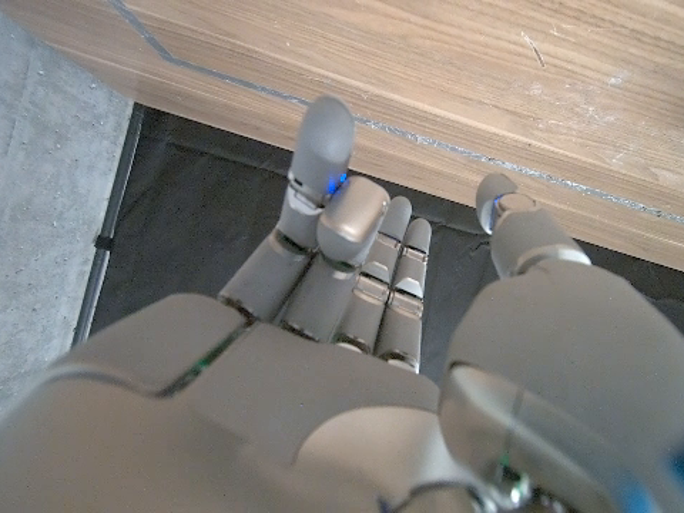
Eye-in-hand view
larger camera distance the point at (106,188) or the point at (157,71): the point at (106,188)
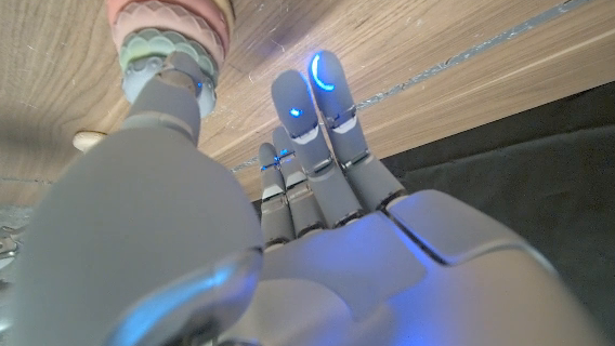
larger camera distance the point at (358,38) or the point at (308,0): the point at (358,38)
